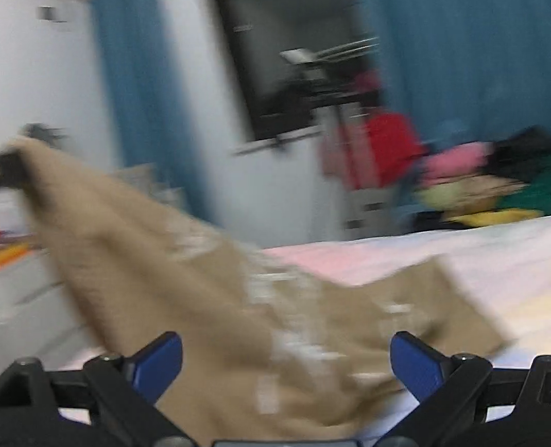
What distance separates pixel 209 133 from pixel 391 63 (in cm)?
104.3

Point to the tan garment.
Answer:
[229, 287]

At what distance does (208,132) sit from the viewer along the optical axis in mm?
2067

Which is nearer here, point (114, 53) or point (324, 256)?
point (324, 256)

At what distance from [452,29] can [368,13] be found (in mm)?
376

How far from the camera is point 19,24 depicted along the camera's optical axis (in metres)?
1.498

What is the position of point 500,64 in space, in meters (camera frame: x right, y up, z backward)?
(0.991, 0.728, -1.387)

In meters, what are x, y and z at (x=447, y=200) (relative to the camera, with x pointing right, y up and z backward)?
(0.634, 0.093, -1.319)

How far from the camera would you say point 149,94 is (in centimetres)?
201.1

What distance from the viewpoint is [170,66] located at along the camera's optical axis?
1952mm

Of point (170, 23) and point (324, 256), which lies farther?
point (170, 23)

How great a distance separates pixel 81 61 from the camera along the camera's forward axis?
193.0cm

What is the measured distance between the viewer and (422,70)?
1.493 meters

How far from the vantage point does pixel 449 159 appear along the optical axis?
1395mm

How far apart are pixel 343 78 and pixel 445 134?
542 millimetres

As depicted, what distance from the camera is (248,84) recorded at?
203.0cm

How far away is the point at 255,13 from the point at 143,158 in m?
1.043

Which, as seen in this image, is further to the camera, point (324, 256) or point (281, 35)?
point (281, 35)
